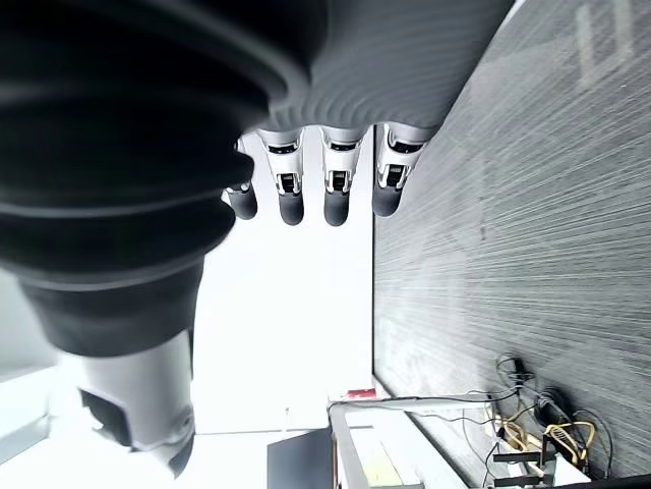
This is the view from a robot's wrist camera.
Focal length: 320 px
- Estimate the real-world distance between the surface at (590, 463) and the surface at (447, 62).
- 121.7 centimeters
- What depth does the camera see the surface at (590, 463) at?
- 85.5 centimeters
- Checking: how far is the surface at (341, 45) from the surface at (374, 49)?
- 0.7 centimeters
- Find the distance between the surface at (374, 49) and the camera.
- 6.4 centimeters
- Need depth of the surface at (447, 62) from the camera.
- 8.5 centimeters
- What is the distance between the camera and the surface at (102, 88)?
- 7.0 centimeters
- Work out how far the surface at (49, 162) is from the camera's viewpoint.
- 6.9 centimeters
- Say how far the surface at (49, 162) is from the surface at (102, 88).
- 2.0 centimeters
